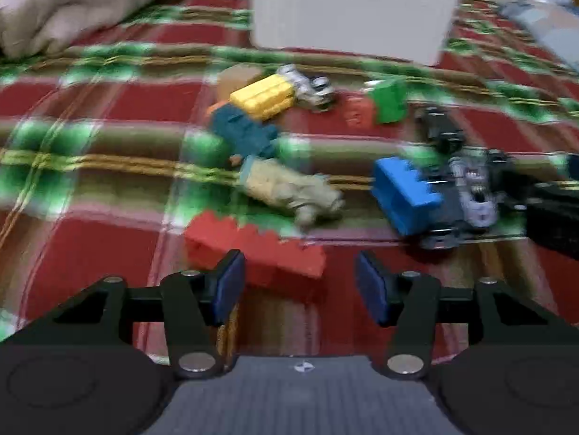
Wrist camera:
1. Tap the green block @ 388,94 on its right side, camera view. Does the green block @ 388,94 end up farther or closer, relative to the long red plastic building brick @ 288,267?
Closer.
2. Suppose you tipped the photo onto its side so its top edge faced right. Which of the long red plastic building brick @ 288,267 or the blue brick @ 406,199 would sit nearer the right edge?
The blue brick.
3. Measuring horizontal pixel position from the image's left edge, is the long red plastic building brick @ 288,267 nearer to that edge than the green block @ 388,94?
Yes.
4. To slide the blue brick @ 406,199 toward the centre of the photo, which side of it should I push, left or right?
Right.
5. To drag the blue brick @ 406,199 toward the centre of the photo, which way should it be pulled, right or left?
Left.
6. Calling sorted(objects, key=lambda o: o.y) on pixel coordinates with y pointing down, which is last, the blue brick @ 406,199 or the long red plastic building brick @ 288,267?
The long red plastic building brick.
